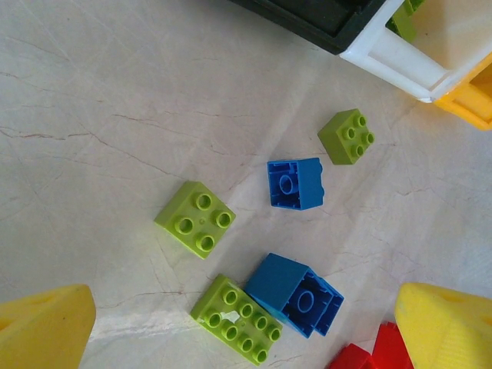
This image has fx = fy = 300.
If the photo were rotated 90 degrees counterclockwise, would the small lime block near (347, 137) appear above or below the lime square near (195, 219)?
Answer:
above
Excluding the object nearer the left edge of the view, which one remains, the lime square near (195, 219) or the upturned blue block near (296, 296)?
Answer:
the upturned blue block
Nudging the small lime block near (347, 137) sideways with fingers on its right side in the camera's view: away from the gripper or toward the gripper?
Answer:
toward the gripper
